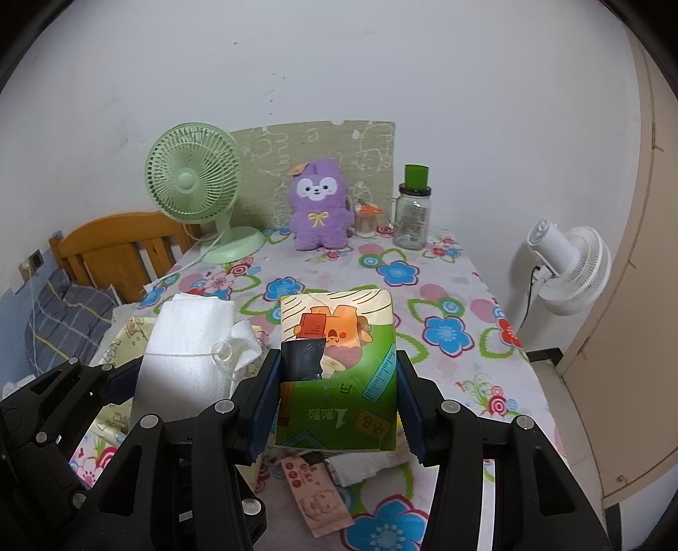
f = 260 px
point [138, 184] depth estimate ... 608 millimetres.
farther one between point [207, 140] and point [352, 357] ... Point [207, 140].
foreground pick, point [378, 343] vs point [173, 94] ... Point [378, 343].
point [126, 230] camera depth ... 661 millimetres.
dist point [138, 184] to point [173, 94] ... 310 millimetres.
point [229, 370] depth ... 114 millimetres.
